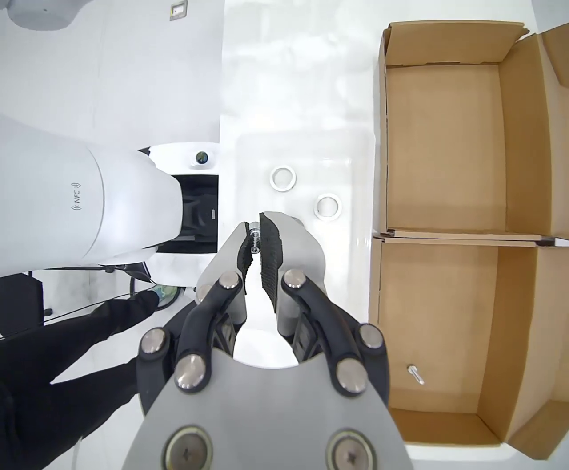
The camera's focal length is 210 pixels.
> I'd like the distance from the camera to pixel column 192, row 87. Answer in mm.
~1160 millimetres.
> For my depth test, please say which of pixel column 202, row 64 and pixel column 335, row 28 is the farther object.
Pixel column 202, row 64.
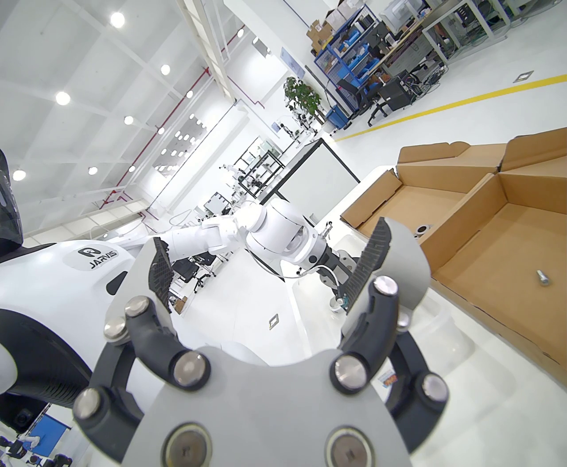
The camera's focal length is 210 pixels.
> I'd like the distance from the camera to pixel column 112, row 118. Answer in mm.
~4027 millimetres.
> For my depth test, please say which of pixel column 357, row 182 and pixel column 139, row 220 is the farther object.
Pixel column 139, row 220.
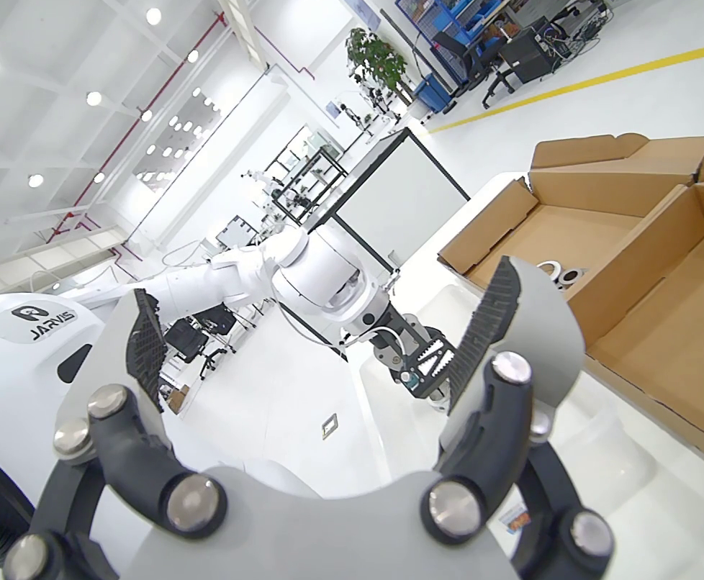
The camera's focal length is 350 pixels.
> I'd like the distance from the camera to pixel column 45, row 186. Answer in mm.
~4498 millimetres.
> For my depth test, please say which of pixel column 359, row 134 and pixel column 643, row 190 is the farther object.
Pixel column 359, row 134.
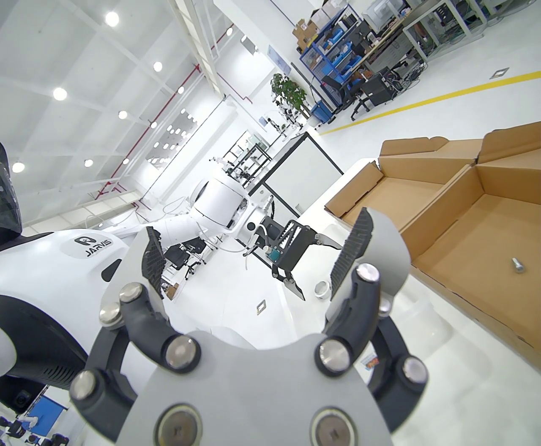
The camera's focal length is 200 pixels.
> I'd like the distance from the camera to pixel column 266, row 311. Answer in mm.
~1928 millimetres.
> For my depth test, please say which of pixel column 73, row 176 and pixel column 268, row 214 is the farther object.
Pixel column 73, row 176.
